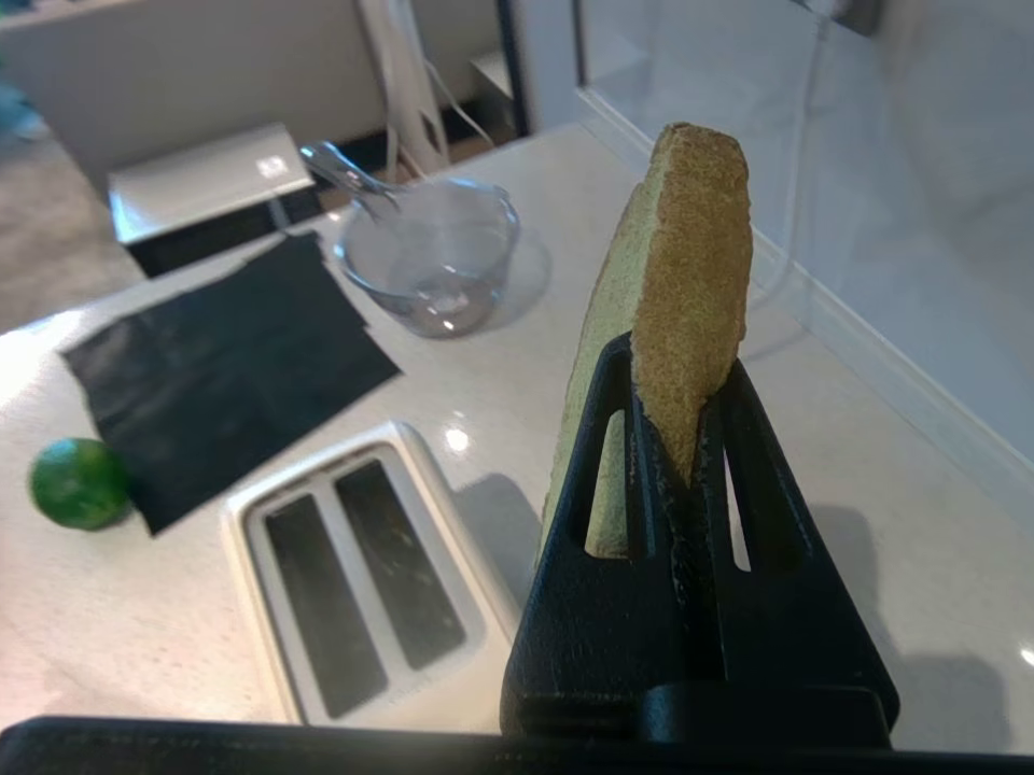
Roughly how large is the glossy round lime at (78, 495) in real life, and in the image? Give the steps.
Physical span: about 7.4 cm
Endpoints: (78, 438), (78, 527)
Span in pixels = 527 - 438 = 89 px
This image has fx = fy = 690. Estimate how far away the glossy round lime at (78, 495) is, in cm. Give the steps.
Depth = focal length * physical span / span in pixels = 690 * 7.4 / 89 = 57.4 cm
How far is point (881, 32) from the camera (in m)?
0.476
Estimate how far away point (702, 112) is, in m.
0.698
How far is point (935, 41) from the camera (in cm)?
44.4
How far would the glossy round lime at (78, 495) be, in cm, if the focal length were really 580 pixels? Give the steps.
Depth = focal length * physical span / span in pixels = 580 * 7.4 / 89 = 48.2 cm
